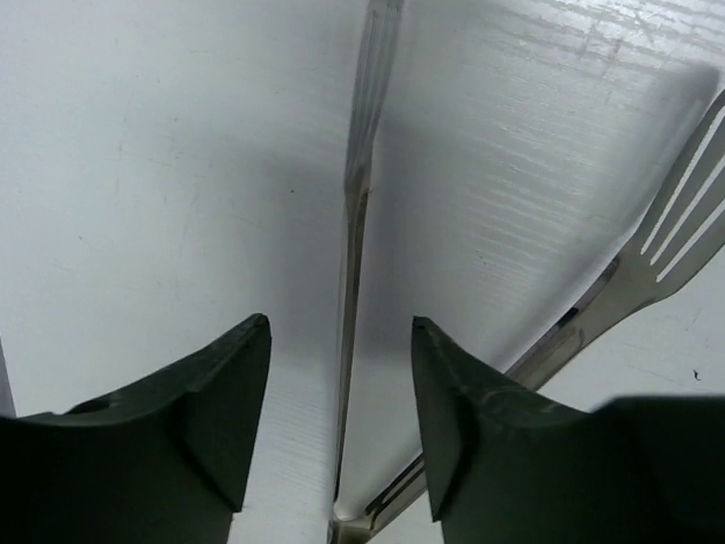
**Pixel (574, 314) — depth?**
Depth: 17.0 centimeters.

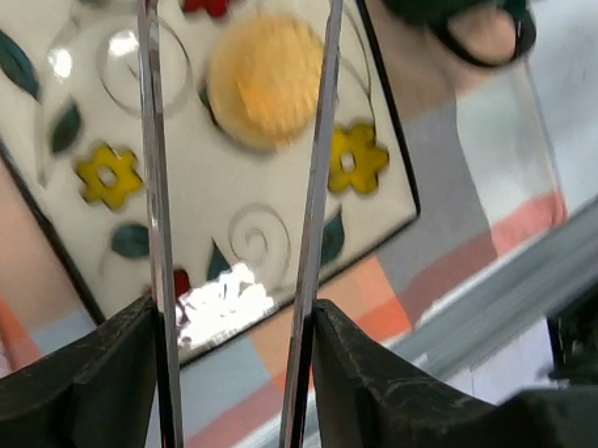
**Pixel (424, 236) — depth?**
Depth: 37.5 centimeters.

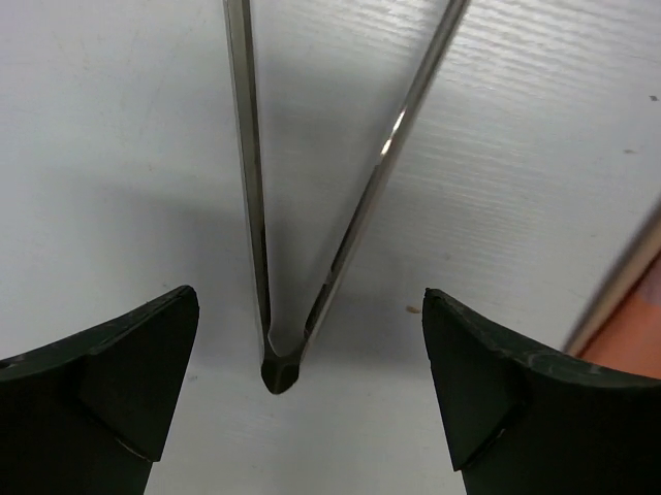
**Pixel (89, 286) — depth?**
Depth: 19.8 centimeters.

